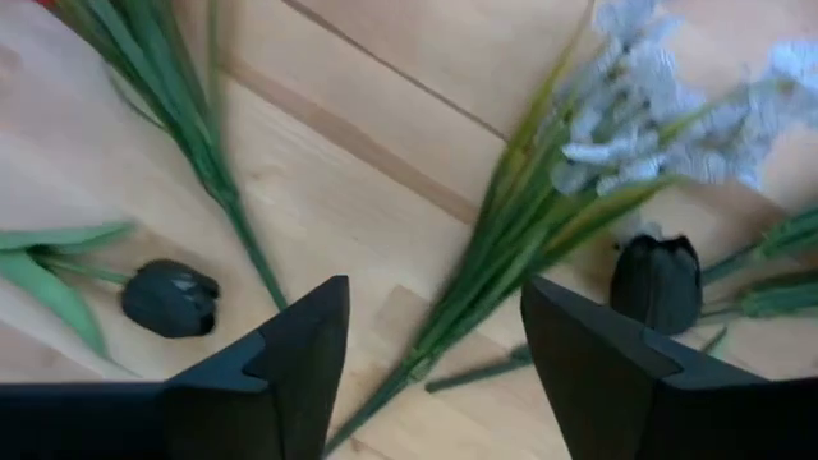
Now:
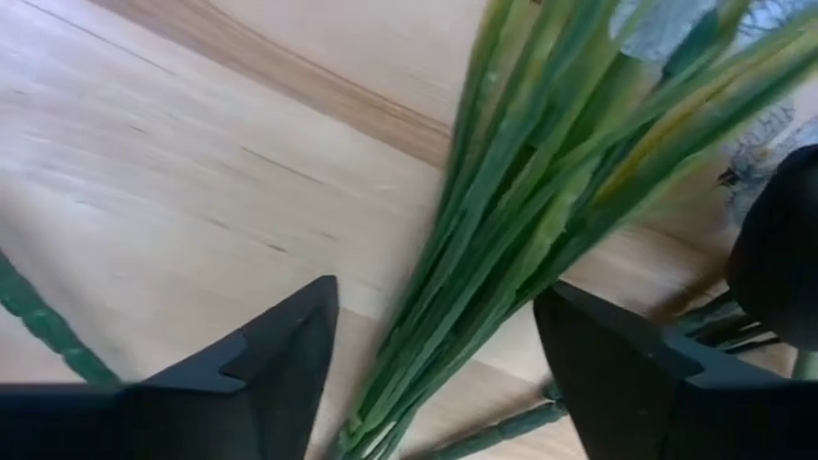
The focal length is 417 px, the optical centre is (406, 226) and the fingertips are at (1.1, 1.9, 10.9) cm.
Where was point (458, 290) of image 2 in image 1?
[472, 285]
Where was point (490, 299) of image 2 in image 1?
[490, 291]
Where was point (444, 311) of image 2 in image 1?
[464, 295]
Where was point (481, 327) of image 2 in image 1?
[480, 307]
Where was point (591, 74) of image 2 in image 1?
[540, 196]
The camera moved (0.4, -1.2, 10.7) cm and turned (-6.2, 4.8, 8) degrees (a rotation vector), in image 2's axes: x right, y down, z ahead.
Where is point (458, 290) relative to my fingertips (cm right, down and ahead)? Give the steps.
Same point in image 1: (472, 285)
Lens distortion: small
Without the rotation = (472, 285) rotated by (6.2, -4.8, -8) degrees = (441, 232)
Parallax in y = 232 - 290 = -58 px
Pixels from centre = 232 - 226 = 6 px
Depth = (focal length * move down - pixels from centre * move ahead) / parallax = (417 * (-1.2) - 6 * 10.7) / (-58) = (-500.4 - 64.2) / (-58) = -564.6 / (-58) = 9.7 cm
Right of the camera = (x - centre x) * depth / focal length = (458 - 406) * 9.7 / 417 = 1.2 cm
Down from the camera = (y - centre y) * depth / focal length = (290 - 226) * 9.7 / 417 = 1.5 cm
From the fingertips = (right, down, depth) - fingertips = (1.2, 1.5, 9.7) - (1.1, 1.9, 10.9) = (0.1, -0.4, -1.2) cm
Between the fingers? yes
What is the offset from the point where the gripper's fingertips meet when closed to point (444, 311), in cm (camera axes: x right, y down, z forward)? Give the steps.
Same point in image 1: (464, 295)
Lens distortion: small
Without the rotation = (464, 295) rotated by (6.2, -4.8, -8) degrees = (434, 243)
Parallax in y = 243 - 311 = -68 px
Pixels from centre = 243 - 226 = 17 px
Depth = (focal length * move down - pixels from centre * move ahead) / parallax = (417 * (-1.2) - 17 * 10.7) / (-68) = (-500.4 - 181.9) / (-68) = -682.3 / (-68) = 10.0 cm
Right of the camera = (x - centre x) * depth / focal length = (444 - 406) * 10.0 / 417 = 0.9 cm
Down from the camera = (y - centre y) * depth / focal length = (311 - 226) * 10.0 / 417 = 2.0 cm
From the fingertips = (right, down, depth) - fingertips = (0.9, 2.0, 10.0) - (1.1, 1.9, 10.9) = (-0.2, 0.1, -0.9) cm
Between the fingers? yes
